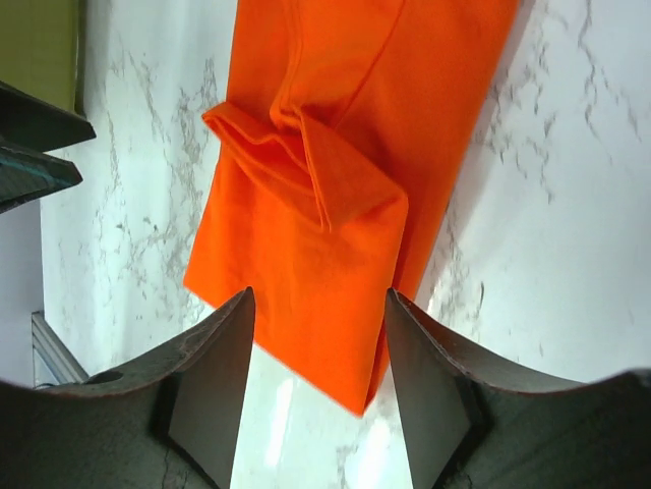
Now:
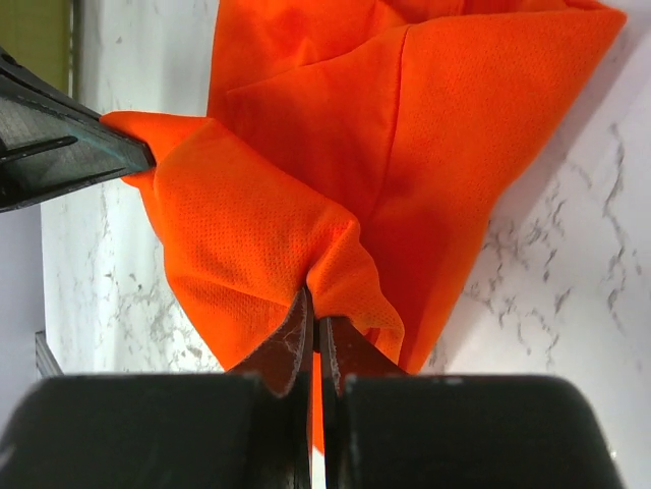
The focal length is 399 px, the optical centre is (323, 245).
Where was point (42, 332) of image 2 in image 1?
[39, 312]
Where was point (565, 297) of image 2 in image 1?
[552, 122]
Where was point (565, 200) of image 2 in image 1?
[547, 42]
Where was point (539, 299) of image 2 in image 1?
[531, 129]
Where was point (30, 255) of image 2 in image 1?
[26, 232]
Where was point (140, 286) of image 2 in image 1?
[156, 227]
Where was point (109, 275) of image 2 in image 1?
[120, 226]
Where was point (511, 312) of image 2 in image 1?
[509, 147]
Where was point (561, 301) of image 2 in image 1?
[549, 126]
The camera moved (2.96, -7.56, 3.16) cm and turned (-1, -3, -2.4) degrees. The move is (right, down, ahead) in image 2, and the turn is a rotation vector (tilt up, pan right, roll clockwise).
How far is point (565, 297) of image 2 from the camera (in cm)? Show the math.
Match in image 1: (552, 122)
Lens distortion: small
Corrected for the turn = (552, 122) rotated by (1, 3, 2.4) degrees = (587, 121)
Disparity in y = 121 - 297 = -176 px
Pixels from centre = 121 - 245 = -124 px
Depth = (focal length * move down - pixels from centre * move ahead) / disparity = (399 * (-7.56) - (-124) * 3.16) / (-176) = (-3016.44 - (-391.84)) / (-176) = -2624.6 / (-176) = 14.9 cm
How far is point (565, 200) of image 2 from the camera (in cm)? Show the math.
Match in image 1: (547, 42)
Lens distortion: small
Corrected for the turn = (547, 42) rotated by (1, 3, 2.4) degrees = (586, 37)
Disparity in y = 37 - 200 = -163 px
Pixels from centre = 37 - 245 = -208 px
Depth = (focal length * move down - pixels from centre * move ahead) / disparity = (399 * (-7.56) - (-208) * 3.16) / (-163) = (-3016.44 - (-657.28)) / (-163) = -2359.16 / (-163) = 14.5 cm
